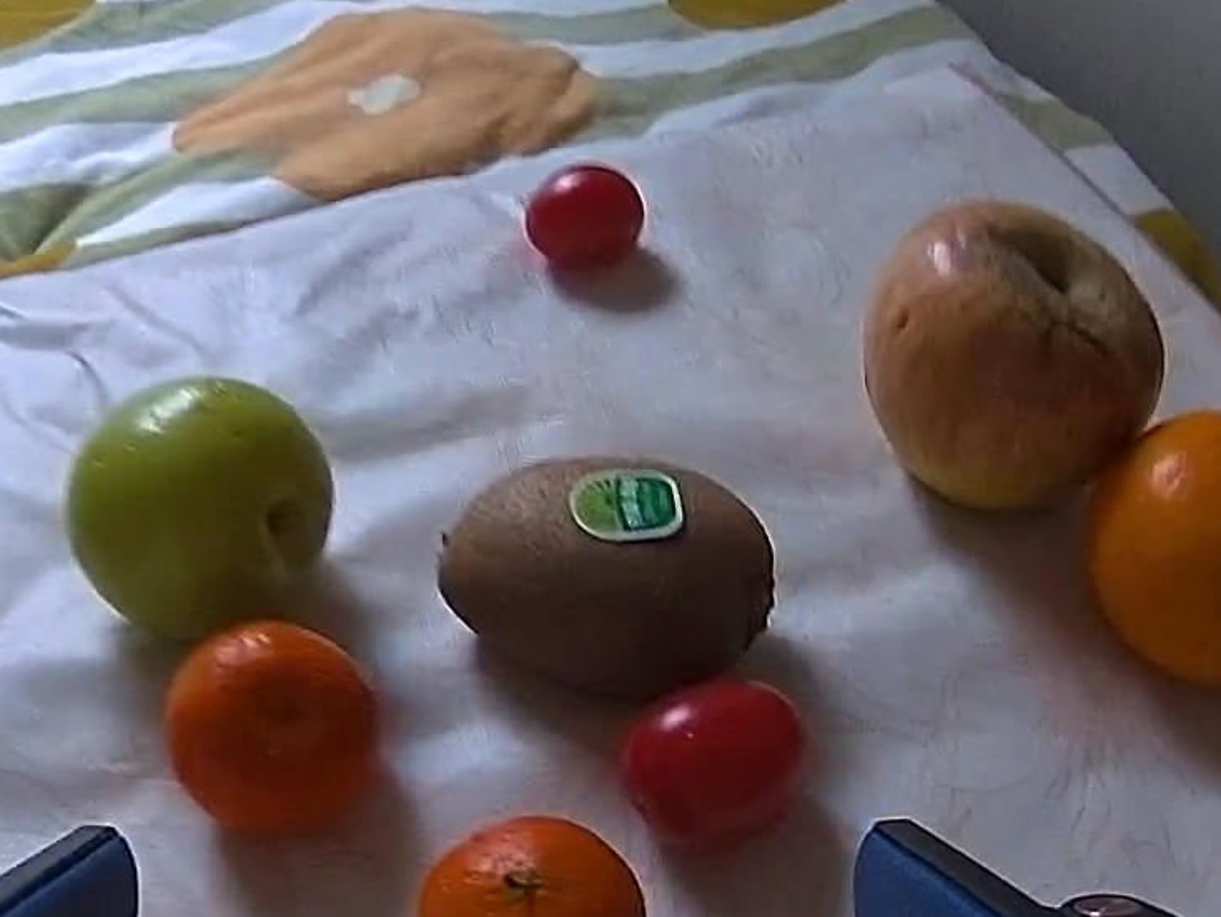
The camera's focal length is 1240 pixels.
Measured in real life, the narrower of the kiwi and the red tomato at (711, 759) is the red tomato.
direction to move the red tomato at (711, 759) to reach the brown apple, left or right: right
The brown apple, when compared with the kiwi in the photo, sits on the right.
